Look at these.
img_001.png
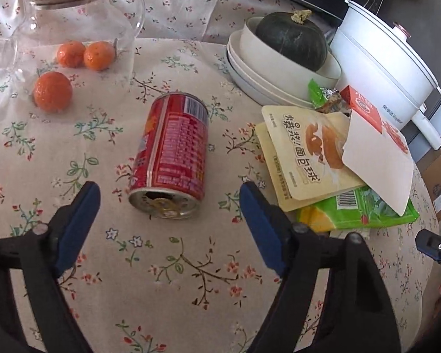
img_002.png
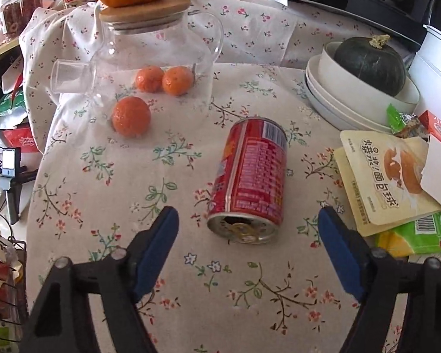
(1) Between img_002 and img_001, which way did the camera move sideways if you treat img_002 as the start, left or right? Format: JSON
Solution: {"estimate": "right"}
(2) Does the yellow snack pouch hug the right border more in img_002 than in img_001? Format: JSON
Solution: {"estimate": "yes"}
